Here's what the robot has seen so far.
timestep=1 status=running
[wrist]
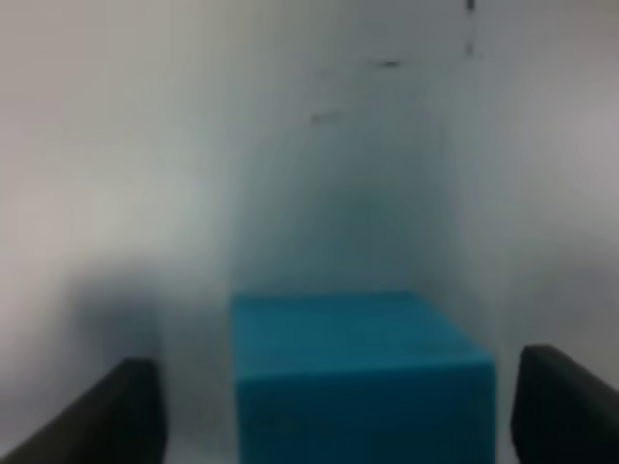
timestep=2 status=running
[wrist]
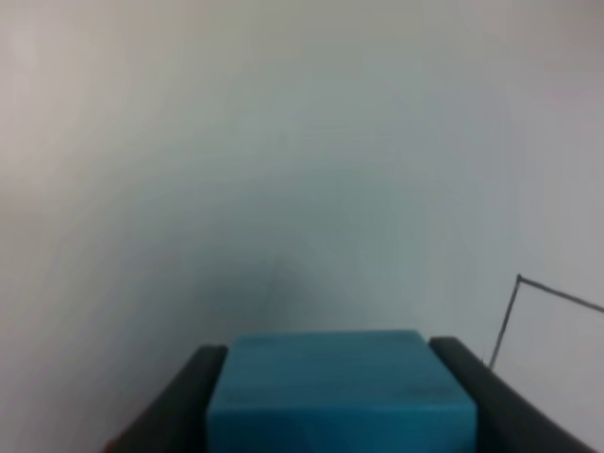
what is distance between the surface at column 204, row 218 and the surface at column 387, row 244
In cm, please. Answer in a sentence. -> They're about 9.0cm apart.
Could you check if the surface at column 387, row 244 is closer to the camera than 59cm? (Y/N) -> Y
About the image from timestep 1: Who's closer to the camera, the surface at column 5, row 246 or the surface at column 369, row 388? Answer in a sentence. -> Pretty sure it's the surface at column 369, row 388.
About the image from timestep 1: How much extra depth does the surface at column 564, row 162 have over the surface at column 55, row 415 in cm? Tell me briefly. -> Just about 3.1cm.
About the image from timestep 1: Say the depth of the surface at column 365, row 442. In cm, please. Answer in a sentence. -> It's 8.7cm away.
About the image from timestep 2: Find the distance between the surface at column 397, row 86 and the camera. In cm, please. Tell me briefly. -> 27.1cm or so.
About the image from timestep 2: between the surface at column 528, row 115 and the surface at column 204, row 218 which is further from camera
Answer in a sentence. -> It's the surface at column 528, row 115.
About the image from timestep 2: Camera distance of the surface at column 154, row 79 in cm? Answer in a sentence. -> The camera is 23.0cm from the surface at column 154, row 79.
